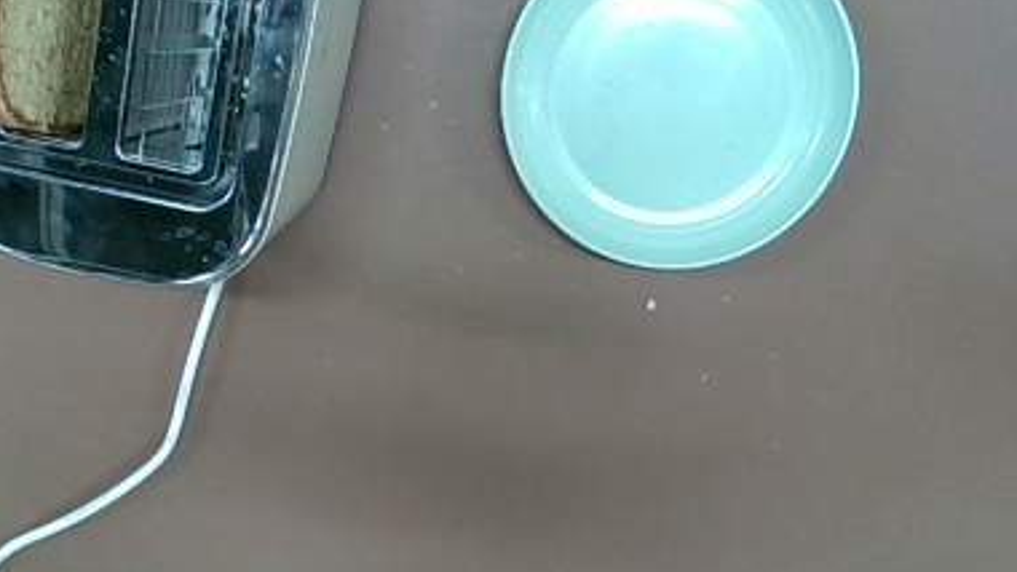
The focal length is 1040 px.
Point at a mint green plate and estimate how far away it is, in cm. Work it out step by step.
Pixel: (683, 62)
Opposite edges: (504, 90), (857, 90)
Size in pixels = 857 − 504 = 353 px
Real size ≈ 19.7 cm
Distance = focal length × real size / size in pixels = 1040 × 19.7 / 353 = 58.0 cm
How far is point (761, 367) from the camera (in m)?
0.640
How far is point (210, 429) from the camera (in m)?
0.665
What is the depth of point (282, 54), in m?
0.428
